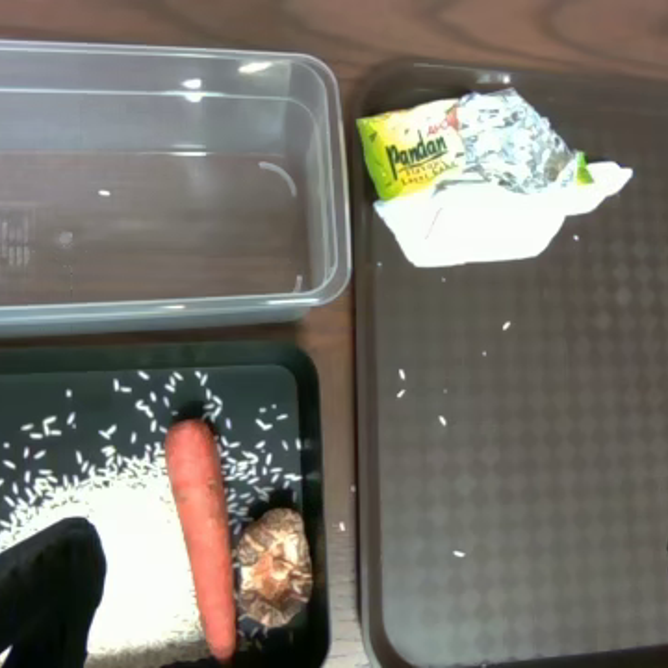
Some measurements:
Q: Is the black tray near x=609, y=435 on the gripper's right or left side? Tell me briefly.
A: Easy: right.
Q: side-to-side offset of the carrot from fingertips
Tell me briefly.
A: Looks like 10.8 cm to the left.
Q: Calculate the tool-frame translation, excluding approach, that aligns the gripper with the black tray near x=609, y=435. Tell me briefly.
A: Go 15.0 cm to the right and 16.8 cm down.
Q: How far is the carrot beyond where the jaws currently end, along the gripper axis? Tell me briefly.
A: Approximately 19.7 cm.
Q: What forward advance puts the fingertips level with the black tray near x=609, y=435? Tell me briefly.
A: Approximately 26.6 cm.
